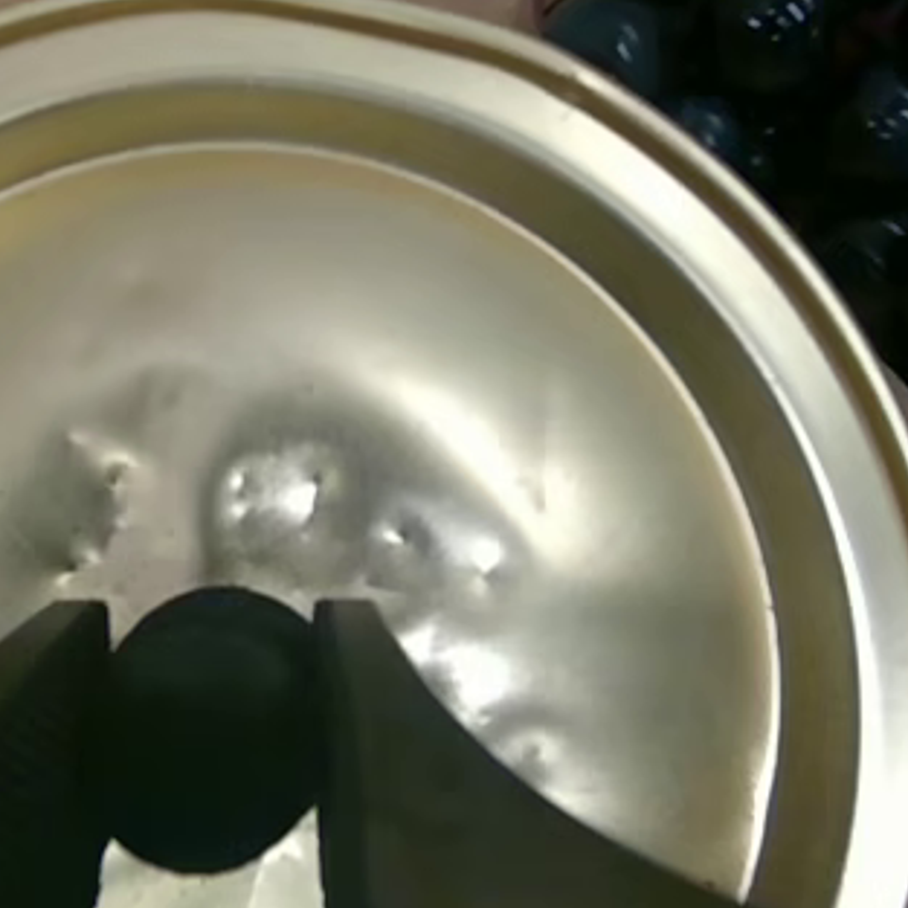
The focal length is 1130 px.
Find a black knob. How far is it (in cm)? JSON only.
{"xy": [213, 683], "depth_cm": 11.8}
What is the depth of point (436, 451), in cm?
13.8
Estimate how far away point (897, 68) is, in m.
0.166
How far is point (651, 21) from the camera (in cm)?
16.8
